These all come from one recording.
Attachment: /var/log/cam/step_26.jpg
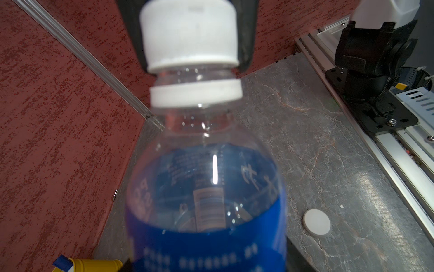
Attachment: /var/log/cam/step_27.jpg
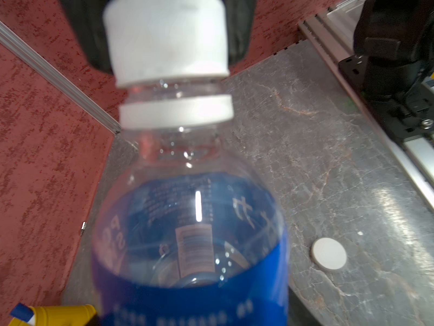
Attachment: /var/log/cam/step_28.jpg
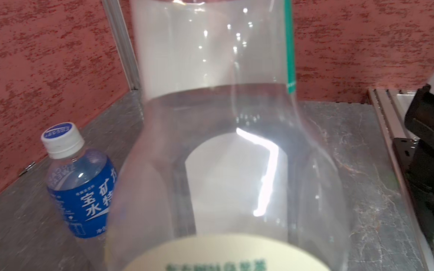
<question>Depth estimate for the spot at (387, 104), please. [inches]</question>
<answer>22.8 in</answer>
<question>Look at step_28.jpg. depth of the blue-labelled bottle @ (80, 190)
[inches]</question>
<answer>10.5 in</answer>
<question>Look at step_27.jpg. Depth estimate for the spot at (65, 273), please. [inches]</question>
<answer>18.2 in</answer>
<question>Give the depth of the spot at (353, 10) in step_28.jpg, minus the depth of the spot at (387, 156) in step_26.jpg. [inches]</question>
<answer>11.1 in</answer>
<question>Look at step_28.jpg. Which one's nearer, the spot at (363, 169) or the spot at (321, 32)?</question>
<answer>the spot at (363, 169)</answer>
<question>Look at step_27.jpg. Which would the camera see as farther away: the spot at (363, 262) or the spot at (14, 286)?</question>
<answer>the spot at (14, 286)</answer>
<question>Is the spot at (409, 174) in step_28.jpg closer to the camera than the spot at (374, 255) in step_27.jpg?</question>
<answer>no</answer>
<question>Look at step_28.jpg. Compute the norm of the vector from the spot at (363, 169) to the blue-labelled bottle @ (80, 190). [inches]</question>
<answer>17.2 in</answer>
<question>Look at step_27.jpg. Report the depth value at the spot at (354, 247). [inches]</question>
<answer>10.3 in</answer>
